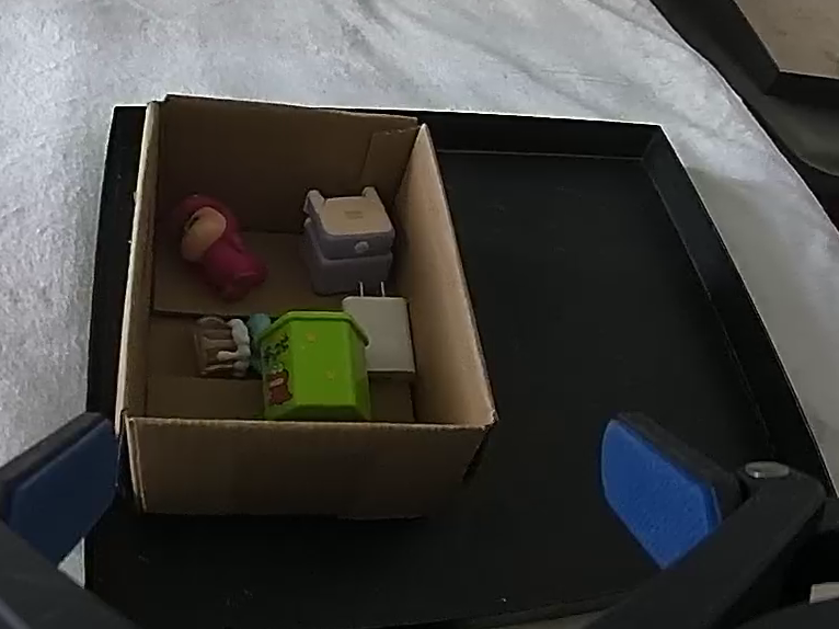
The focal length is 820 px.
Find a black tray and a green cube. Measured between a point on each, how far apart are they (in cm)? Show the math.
Black tray: at (612, 301), depth ≈ 52.1 cm
Green cube: at (314, 351), depth ≈ 38.4 cm
Gap across the image ≈ 18.9 cm
Depth gap = 52.1 - 38.4 = 13.7 cm
Total distance = √(gap across the image² + depth gap²) = √(18.9² + 13.7²) = 23.3 cm
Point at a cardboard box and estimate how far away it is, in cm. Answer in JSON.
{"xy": [205, 449], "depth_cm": 31.3}
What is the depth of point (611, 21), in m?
0.804
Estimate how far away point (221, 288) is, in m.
0.451
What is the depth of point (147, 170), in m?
0.400
